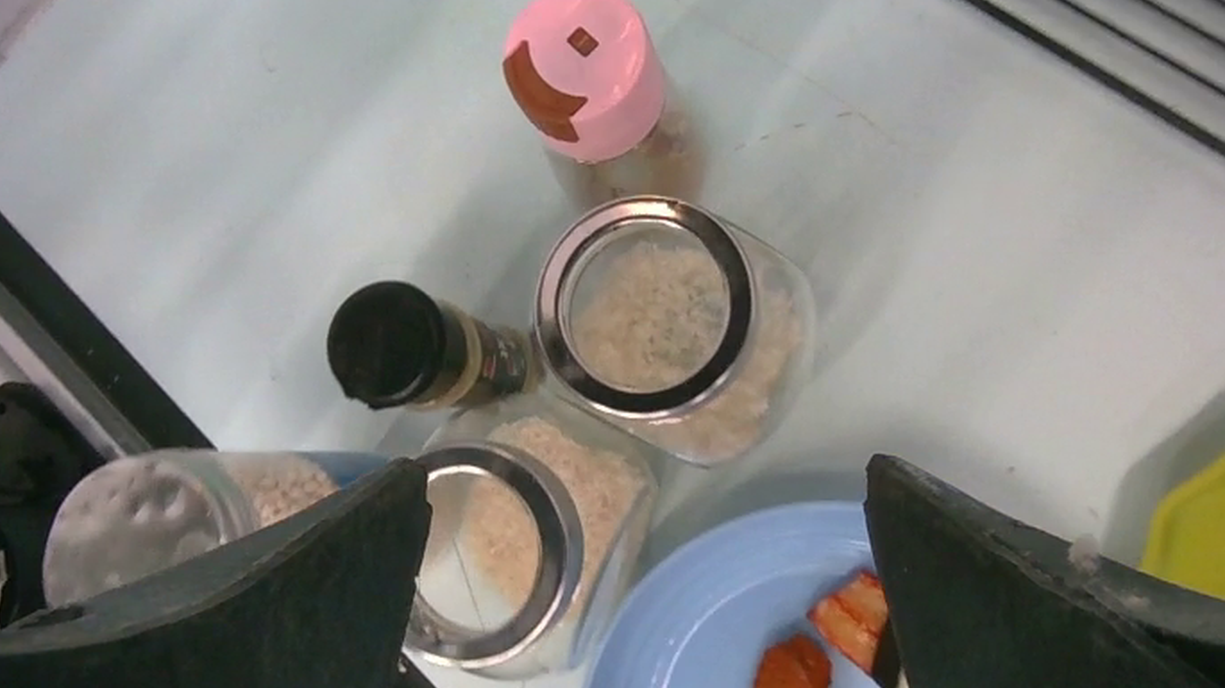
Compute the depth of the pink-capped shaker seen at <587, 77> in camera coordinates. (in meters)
It's about 0.235 meters away.
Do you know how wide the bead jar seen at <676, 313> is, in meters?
About 0.069 meters across.
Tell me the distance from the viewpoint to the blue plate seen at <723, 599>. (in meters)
I'd estimate 0.313 meters.
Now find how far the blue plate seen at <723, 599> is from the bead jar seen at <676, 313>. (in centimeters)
approx 13.7 centimeters
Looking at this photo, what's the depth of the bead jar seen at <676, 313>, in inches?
Around 9.2 inches.
